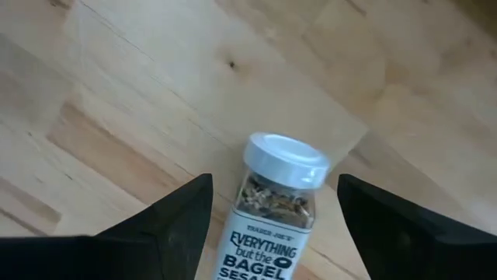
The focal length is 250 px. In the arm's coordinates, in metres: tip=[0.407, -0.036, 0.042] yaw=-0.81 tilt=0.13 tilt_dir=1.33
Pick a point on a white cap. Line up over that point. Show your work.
White cap: at (280, 158)
Spot straight below the gripper: (275, 169)
Error right in the image ≈ 0.002 m
Error up in the image ≈ 0.005 m
Image right, in the arm's axes = (cos(yaw), sin(yaw)) = (cos(-0.81), sin(-0.81)) = (0.689, -0.724)
Image up, in the arm's axes = (-sin(yaw), cos(yaw)) = (0.724, 0.689)
Move = error right · image right + error up · image up = 0.002 · (0.689, -0.724) + 0.005 · (0.724, 0.689) = (0.005, 0.002) m
New position = tip + move = (0.407, -0.036) + (0.005, 0.002) = (0.412, -0.034) m
Distance to move = √(0.005² + 0.002²) = 0.005 m
Lined up before moving (within 0.02 m)? 0.005 < 0.02, so yes
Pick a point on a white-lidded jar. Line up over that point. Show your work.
White-lidded jar: at (268, 225)
Spot straight below the gripper: (275, 169)
Error right in the image ≈ -0.004 m
Error up in the image ≈ -0.026 m
Image right, in the arm's axes = (cos(yaw), sin(yaw)) = (cos(-0.81), sin(-0.81)) = (0.689, -0.724)
Image up, in the arm's axes = (-sin(yaw), cos(yaw)) = (0.724, 0.689)
Move = error right · image right + error up · image up = -0.004 · (0.689, -0.724) + (-0.026) · (0.724, 0.689) = (-0.022, -0.015) m
New position = tip + move = (0.407, -0.036) + (-0.022, -0.015) = (0.385, -0.051) m
Distance to move = √((-0.022)² + (-0.015)²) = 0.027 m
Lined up before moving (within 0.02 m)? 0.027 ≥ 0.02, so no
